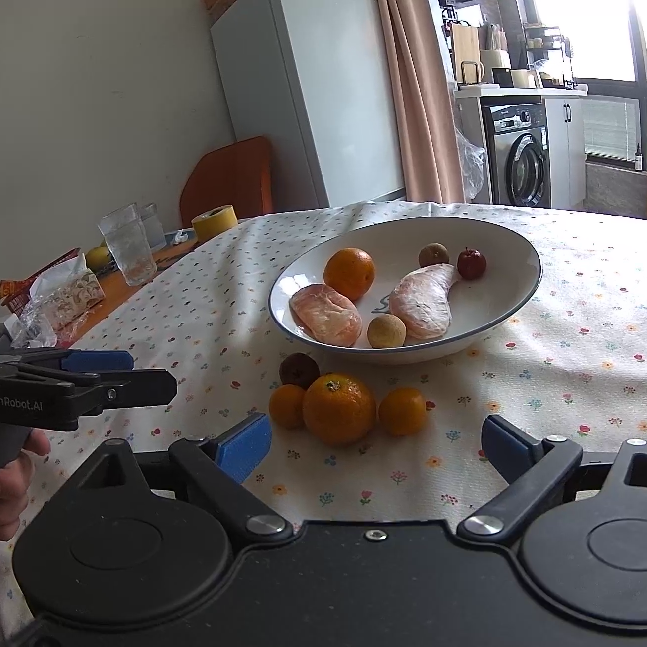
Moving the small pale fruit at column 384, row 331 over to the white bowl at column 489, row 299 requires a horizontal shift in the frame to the right.
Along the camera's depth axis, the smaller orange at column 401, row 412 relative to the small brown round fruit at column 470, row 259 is closer.
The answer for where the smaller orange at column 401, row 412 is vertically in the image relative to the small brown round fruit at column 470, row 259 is down.
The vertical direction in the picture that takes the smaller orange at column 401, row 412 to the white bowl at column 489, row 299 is up.
